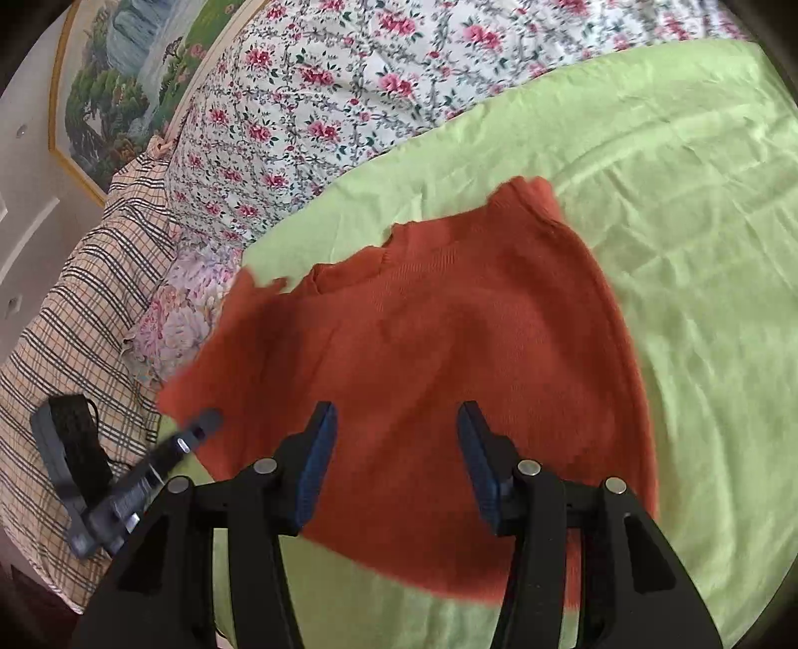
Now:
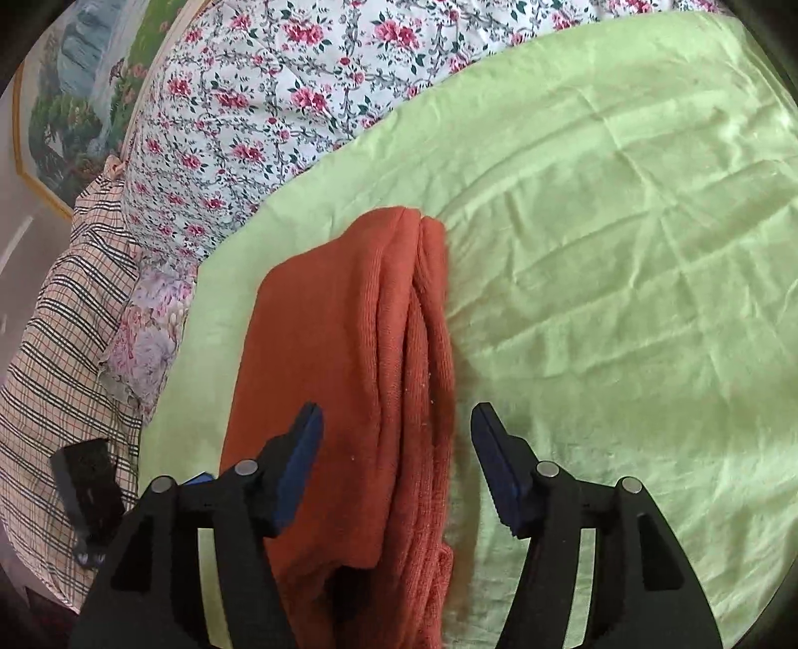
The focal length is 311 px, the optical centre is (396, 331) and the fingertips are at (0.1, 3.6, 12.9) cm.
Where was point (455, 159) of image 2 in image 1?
[555, 142]
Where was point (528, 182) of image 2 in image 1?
[623, 161]
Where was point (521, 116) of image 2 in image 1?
[604, 115]
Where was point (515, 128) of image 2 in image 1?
[603, 123]
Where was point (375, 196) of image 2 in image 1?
[473, 172]
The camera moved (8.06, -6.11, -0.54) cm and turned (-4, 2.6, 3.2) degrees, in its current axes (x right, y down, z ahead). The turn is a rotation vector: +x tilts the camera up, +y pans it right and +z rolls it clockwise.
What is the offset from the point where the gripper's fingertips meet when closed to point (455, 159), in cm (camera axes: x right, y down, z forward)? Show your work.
Match in image 1: (555, 142)
Lens distortion: too large to triangulate
Depth by eye ≈ 22.8 cm
Right of the camera ≈ 4.9 cm
Down from the camera ≈ -14.4 cm
From the fingertips = (right, down, depth) - fingertips = (4.9, -14.4, 22.8) - (0.1, 3.6, 12.9) = (4.8, -18.0, 9.9) cm
Would the fingertips close on that exact spot? no
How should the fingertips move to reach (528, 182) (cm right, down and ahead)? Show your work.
Match in image 1: (623, 161)
Lens distortion: too large to triangulate
Depth by eye ≈ 17.6 cm
Right of the camera ≈ 8.8 cm
Down from the camera ≈ -9.9 cm
From the fingertips = (right, down, depth) - fingertips = (8.8, -9.9, 17.6) - (0.1, 3.6, 12.9) = (8.7, -13.5, 4.7) cm
Would the fingertips close on that exact spot? no
